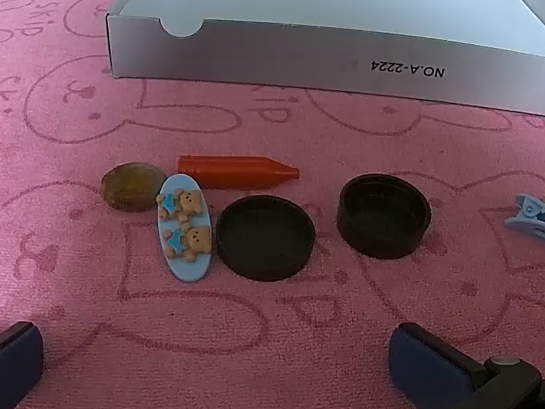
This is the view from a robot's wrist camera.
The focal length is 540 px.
would the black round lid located at (263, 236) be more than 6 cm across
No.

Based on this photo, what's the distance between the black round lid located at (263, 236) and the blue patterned hair clip located at (537, 219) in centimeters? Number only.
10.8

